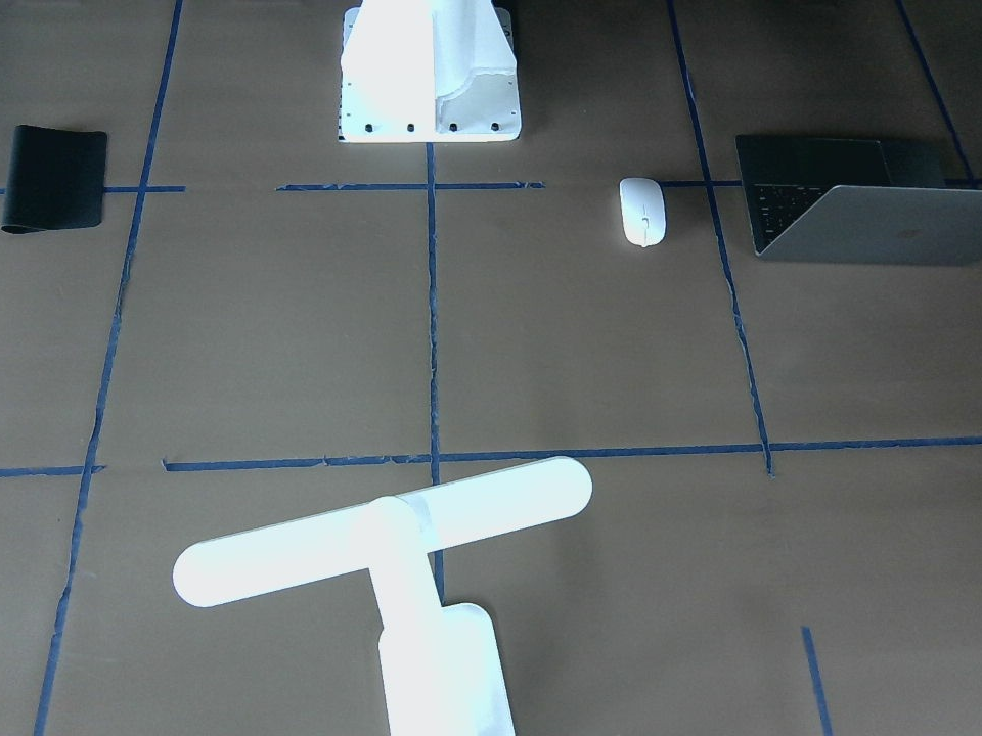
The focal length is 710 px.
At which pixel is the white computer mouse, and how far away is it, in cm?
(641, 199), 97.5 cm
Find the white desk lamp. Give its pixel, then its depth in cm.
(441, 669), 42.0 cm
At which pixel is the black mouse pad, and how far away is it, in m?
(55, 178), 0.968 m
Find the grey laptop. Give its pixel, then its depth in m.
(831, 200), 0.780 m
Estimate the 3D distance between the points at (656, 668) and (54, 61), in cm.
118.5
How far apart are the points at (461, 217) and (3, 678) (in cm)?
74.5
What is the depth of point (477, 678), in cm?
71.7
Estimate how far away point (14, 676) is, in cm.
72.4
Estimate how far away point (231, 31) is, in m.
1.103
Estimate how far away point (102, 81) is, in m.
1.058
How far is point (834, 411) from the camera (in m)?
0.883
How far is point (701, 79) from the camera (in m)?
1.113
